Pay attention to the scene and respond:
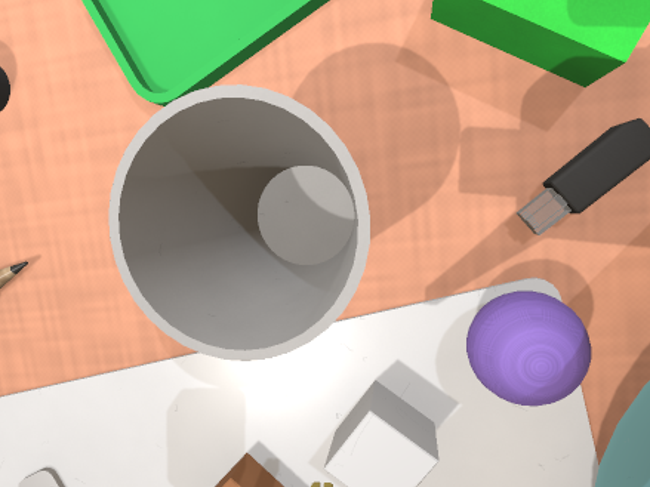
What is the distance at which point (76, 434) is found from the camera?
0.784ft

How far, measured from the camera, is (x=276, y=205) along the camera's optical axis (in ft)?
0.677

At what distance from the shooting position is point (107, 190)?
224 mm

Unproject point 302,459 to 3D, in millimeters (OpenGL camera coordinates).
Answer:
(-11, -105, -218)

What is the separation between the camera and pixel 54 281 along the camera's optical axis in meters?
0.235

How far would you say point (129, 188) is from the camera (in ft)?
0.414

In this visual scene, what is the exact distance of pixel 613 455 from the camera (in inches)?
6.93

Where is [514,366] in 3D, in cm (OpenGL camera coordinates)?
(6.4, -4.2, -15.7)

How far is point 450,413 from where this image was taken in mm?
203

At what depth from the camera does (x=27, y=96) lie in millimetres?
227
